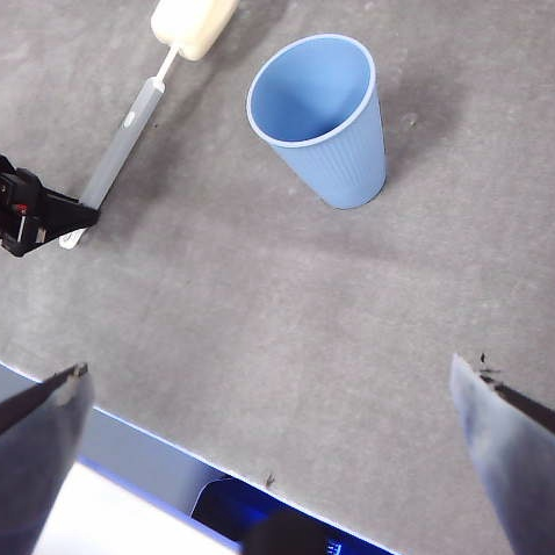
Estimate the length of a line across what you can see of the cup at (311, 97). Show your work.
Physical size ≈ 11.2 cm
Edges: (304, 38), (324, 200)
Apparent size = √((324 − 304)² + (200 − 38)²) = 163 px
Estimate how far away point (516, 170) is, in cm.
36.8
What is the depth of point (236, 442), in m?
0.38
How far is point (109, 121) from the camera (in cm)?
55.3
